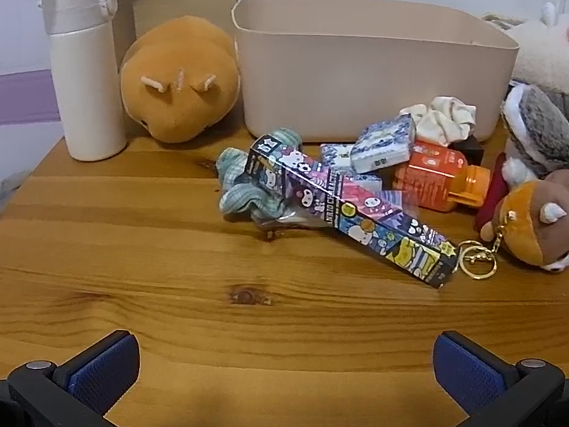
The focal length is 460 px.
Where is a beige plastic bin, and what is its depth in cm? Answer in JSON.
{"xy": [369, 64], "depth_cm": 38.9}
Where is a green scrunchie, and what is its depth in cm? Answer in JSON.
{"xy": [240, 187], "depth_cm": 33.5}
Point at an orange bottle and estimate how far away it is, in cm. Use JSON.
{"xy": [439, 181], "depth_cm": 35.2}
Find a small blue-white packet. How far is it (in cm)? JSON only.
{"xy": [384, 144], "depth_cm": 35.9}
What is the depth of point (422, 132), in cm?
38.6
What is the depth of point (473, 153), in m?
0.40
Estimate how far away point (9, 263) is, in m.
0.31
